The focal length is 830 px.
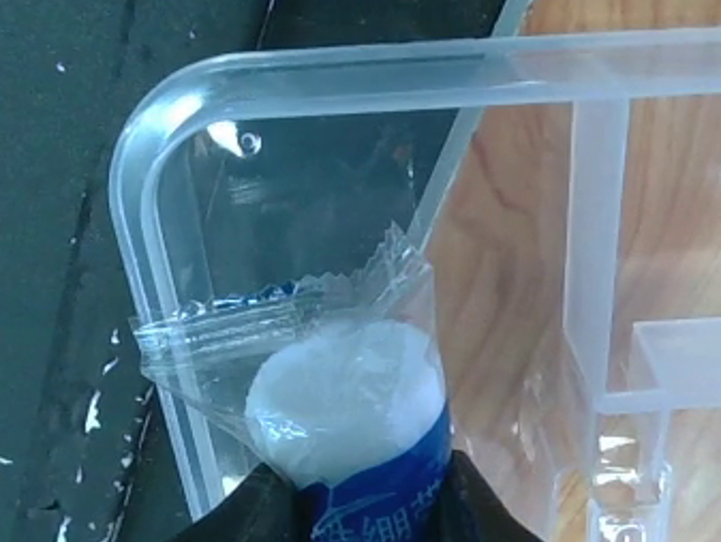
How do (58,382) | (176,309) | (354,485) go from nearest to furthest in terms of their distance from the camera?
1. (354,485)
2. (176,309)
3. (58,382)

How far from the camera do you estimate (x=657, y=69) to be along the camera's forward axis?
0.138 meters

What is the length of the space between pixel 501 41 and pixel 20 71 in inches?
3.04

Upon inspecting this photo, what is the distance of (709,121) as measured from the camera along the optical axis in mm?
142

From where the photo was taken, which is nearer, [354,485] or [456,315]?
[354,485]

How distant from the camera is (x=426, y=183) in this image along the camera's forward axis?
0.147m

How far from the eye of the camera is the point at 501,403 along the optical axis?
167 millimetres

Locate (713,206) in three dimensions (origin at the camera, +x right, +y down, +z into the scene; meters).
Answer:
(0.064, -0.012, 0.148)

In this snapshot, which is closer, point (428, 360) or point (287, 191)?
point (428, 360)

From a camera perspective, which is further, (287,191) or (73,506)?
(73,506)

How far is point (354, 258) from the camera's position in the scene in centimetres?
15.4

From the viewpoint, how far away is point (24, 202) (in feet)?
0.490

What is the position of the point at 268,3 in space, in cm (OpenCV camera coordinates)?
(-1.4, -4.2, 13.6)

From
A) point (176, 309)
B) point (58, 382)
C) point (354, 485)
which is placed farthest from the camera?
point (58, 382)

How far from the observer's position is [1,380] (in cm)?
16.6

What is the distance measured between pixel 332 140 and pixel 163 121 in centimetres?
2.8

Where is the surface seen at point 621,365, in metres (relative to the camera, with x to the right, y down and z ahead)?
(0.052, 0.019, 0.162)

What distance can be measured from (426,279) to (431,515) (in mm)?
40

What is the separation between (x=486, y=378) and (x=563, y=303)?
0.022 meters

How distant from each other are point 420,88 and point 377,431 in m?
0.054

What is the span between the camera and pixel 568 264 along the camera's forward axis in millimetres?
153

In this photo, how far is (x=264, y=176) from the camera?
0.147 meters

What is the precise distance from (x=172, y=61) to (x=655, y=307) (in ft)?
0.319
